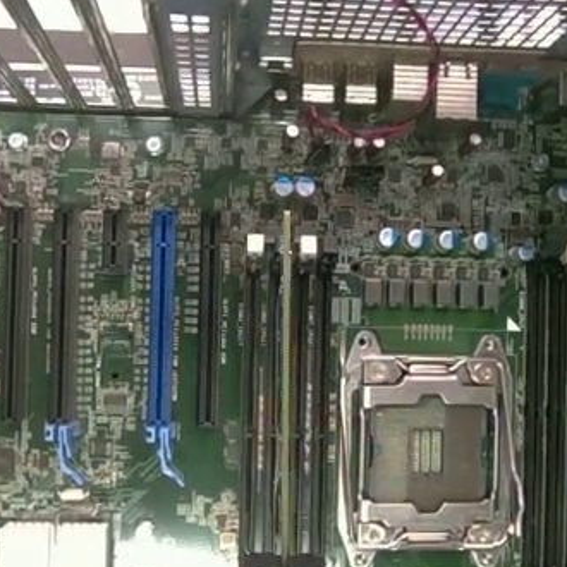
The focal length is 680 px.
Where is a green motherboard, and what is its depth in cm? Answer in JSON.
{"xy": [117, 368], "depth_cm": 29.3}
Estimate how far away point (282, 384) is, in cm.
28.4
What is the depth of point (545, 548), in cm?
29.9
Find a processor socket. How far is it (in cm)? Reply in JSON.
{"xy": [423, 445], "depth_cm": 29.6}
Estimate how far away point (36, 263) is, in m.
0.292
